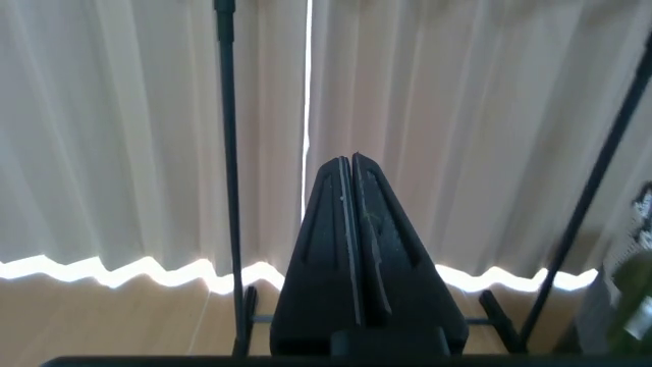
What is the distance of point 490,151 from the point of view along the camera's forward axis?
92.3 cm

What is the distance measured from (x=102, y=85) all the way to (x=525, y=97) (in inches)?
43.14

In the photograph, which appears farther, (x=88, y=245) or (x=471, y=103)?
(x=88, y=245)

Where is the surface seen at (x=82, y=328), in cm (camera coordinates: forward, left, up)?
(85.4, 62.5, -37.3)

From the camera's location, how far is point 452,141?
89.0 cm

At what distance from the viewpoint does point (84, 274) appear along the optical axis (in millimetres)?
1032

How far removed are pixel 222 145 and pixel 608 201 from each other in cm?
117.0

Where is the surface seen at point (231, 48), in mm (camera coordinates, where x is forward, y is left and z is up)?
(547, 150, 228)

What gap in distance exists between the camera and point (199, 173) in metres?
0.954

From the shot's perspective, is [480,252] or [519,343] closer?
[519,343]

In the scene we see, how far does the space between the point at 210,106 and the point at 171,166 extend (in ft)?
0.732

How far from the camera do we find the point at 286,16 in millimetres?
758

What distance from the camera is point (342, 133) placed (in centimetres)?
90.0

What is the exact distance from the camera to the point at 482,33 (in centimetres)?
78.4

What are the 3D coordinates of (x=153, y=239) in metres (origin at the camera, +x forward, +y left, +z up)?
(1.033, 0.529, -0.168)

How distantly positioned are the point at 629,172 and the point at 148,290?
4.827 feet

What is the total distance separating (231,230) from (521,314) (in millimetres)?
922

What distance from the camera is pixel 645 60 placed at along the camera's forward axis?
1.954 ft

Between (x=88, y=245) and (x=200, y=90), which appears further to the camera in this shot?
(x=88, y=245)

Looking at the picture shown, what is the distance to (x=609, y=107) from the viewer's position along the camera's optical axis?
869 millimetres

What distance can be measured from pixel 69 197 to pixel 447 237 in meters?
1.153
